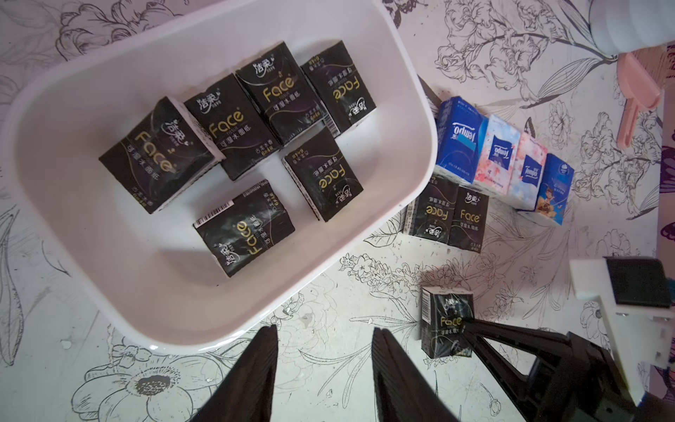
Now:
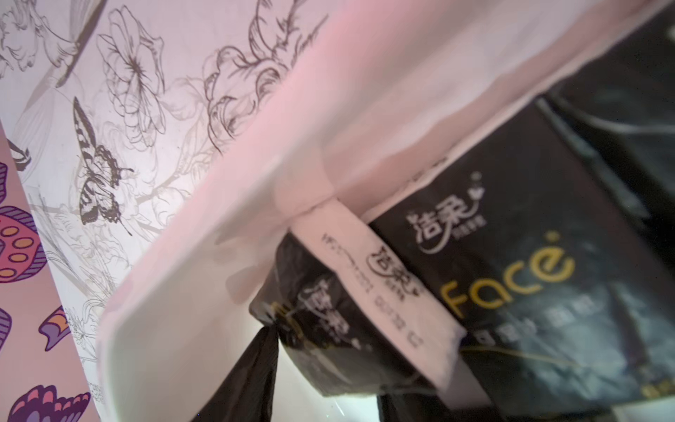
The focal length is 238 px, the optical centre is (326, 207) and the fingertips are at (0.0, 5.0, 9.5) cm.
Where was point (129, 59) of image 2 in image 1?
out of view
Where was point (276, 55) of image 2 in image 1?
[130, 25]
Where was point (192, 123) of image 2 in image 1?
[37, 32]
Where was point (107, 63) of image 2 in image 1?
out of view
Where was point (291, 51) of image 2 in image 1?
[141, 27]
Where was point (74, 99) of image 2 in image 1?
out of view
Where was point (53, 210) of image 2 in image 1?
out of view
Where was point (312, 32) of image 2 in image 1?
[155, 25]
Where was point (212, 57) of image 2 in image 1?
[75, 3]
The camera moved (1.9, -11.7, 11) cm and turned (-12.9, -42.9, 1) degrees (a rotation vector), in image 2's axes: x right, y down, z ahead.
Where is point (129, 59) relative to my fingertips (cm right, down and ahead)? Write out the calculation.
Match in image 1: out of view, so can't triangulate
Estimated depth ≈ 12.3 cm
Right of the camera ≈ -10.2 cm
Down from the camera ≈ -7.2 cm
Offset = (right, down, depth) − fingertips = (-10.2, -7.2, 12.3) − (0.0, 5.0, 9.5) = (-10.2, -12.2, 2.8) cm
Is that point where the fingertips would close? no
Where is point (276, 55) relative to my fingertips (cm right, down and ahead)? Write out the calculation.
Match in image 1: (130, 25)
Lens distortion: small, but non-square pixels can throw off triangulation
Estimated depth ≈ 9.1 cm
Right of the camera ≈ -1.9 cm
Down from the camera ≈ -5.4 cm
Offset = (right, down, depth) − fingertips = (-1.9, -5.4, 9.1) − (0.0, 5.0, 9.5) = (-1.9, -10.4, -0.4) cm
Is that point where the fingertips would close? no
